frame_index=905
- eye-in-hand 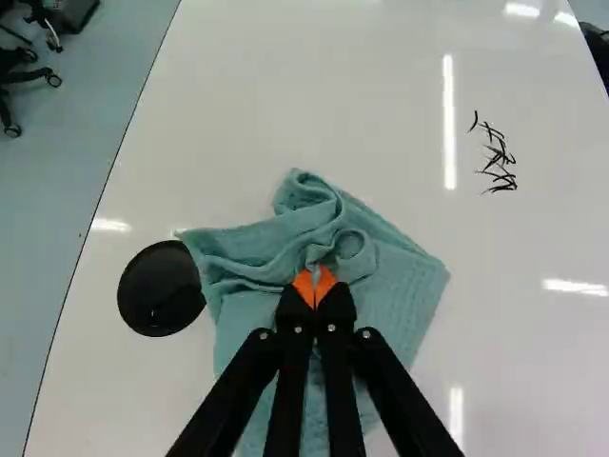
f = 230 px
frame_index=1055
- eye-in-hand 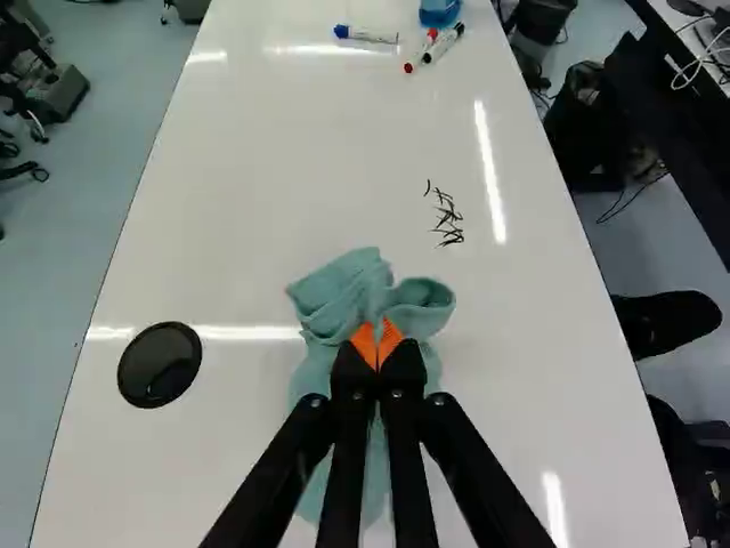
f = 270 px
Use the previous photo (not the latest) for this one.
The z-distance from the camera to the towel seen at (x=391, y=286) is 20 cm.
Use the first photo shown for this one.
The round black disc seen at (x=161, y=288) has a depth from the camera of 21 cm.
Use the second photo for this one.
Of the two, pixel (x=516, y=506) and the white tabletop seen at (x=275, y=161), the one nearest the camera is pixel (x=516, y=506).
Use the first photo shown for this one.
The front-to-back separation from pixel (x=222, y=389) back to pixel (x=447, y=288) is 12 cm.
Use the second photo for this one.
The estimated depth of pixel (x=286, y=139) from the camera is 41 cm.
